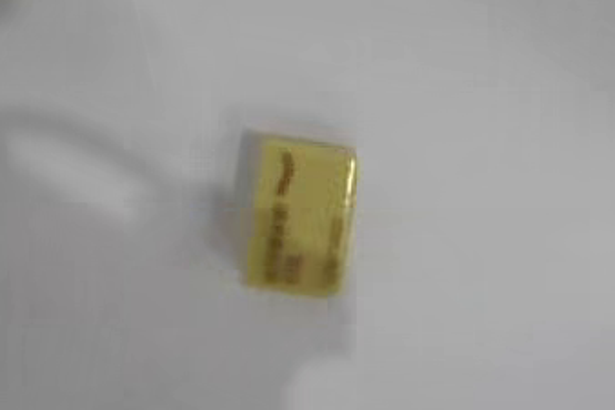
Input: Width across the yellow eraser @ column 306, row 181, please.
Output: About 2.0 centimetres, judging by the image.
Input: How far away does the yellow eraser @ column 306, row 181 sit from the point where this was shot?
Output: Close to 18.0 centimetres.
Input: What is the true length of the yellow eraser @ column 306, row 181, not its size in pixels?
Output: 3.0 centimetres.
